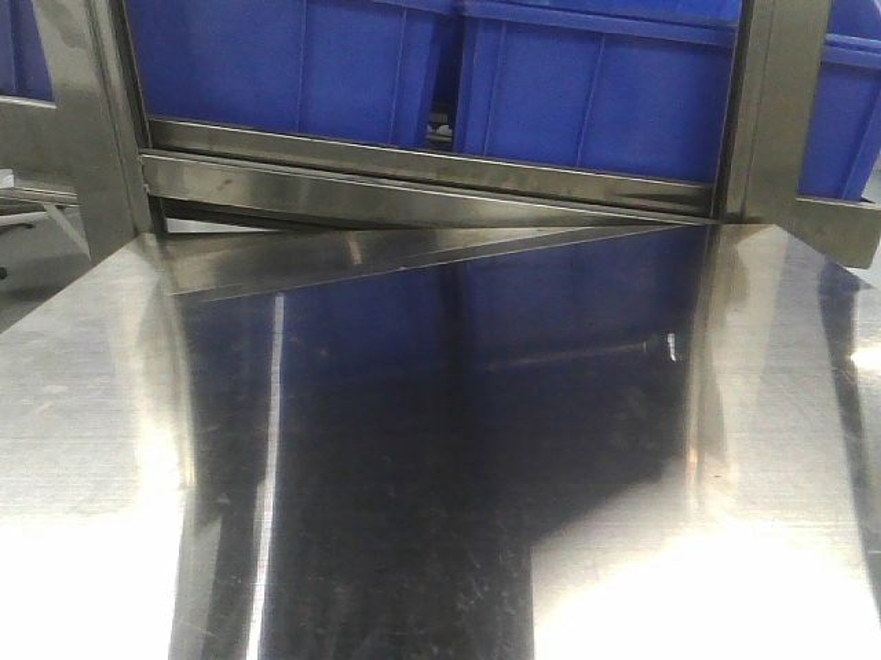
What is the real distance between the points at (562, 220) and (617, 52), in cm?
18.1
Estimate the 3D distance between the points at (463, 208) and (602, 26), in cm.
22.5
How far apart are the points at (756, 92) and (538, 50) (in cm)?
21.2
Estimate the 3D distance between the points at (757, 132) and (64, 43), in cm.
63.7
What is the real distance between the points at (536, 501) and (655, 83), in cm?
55.2
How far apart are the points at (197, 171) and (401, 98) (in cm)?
22.6
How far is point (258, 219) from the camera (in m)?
0.745
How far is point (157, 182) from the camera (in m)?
0.660
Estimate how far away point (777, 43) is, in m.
0.609
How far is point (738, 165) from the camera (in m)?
0.651
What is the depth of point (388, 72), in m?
0.715
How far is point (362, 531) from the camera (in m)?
0.276
